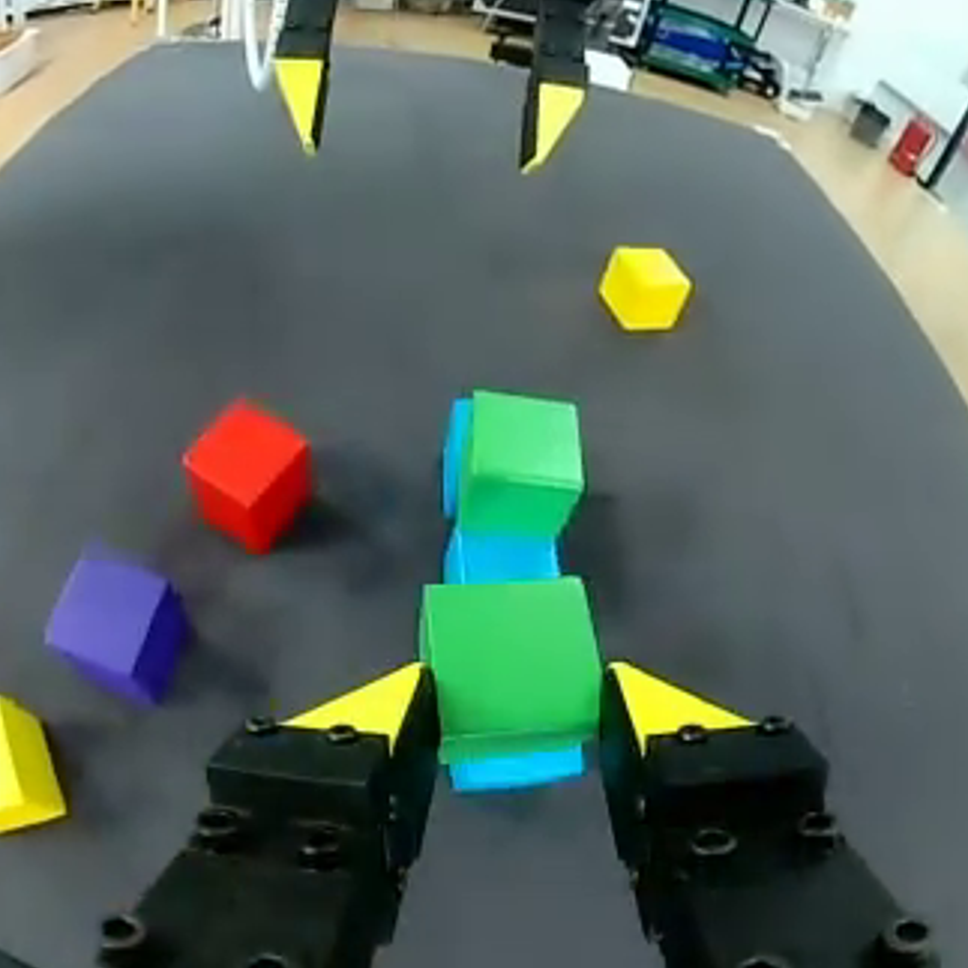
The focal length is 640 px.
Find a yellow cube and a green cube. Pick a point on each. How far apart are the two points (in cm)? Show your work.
Yellow cube: at (645, 286), depth: about 29.2 cm
Green cube: at (510, 651), depth: about 10.4 cm
Offset in the image plane: about 12.3 cm
Depth offset = 29.2 - 10.4 = 18.8 cm
Straight-line distance = sqrt(offset in the image plane^2 + depth offset^2) = sqrt(12.3^2 + 18.8^2) = 22.5 cm
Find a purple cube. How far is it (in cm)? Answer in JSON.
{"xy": [118, 627], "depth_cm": 13.4}
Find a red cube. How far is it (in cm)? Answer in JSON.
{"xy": [253, 466], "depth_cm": 17.7}
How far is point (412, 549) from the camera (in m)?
0.207
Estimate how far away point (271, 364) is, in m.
0.242
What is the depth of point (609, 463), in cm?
25.4
